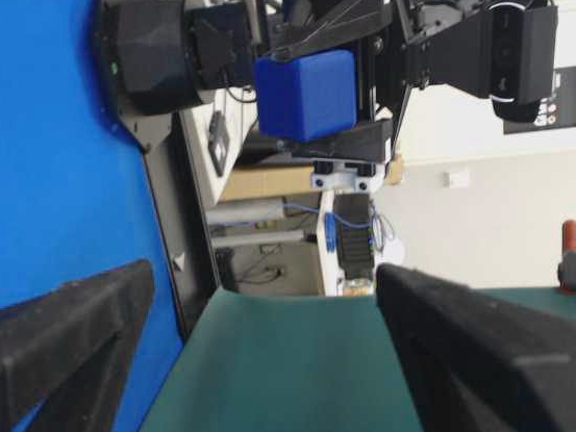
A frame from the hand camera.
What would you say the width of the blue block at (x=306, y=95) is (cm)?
Measured across, the blue block at (x=306, y=95) comes to 5.3 cm.
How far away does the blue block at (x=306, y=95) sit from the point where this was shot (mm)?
The blue block at (x=306, y=95) sits 337 mm from the camera.
